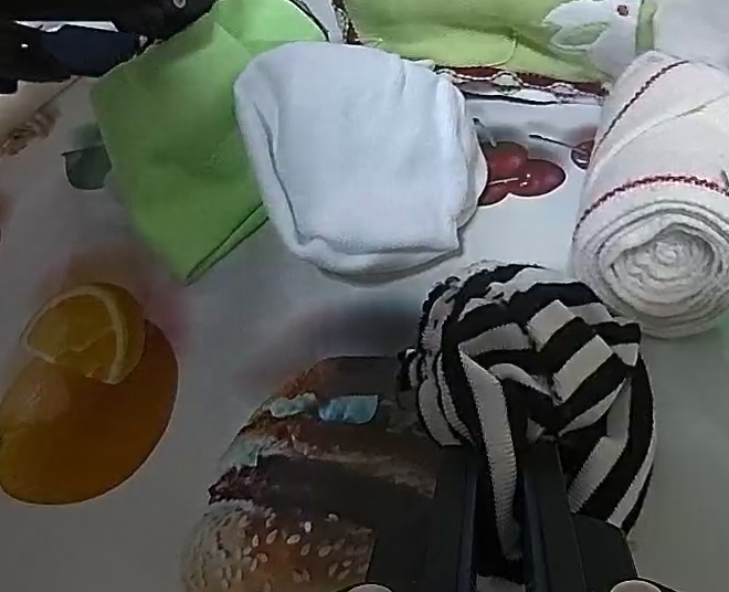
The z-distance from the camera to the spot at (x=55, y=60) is 223 millimetres.
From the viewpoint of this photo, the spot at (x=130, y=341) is 189 millimetres away.
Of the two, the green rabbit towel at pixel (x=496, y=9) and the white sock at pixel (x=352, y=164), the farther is the green rabbit towel.
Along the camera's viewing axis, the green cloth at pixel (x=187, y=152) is 197 millimetres out.
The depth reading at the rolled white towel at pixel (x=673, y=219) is 123 millimetres.
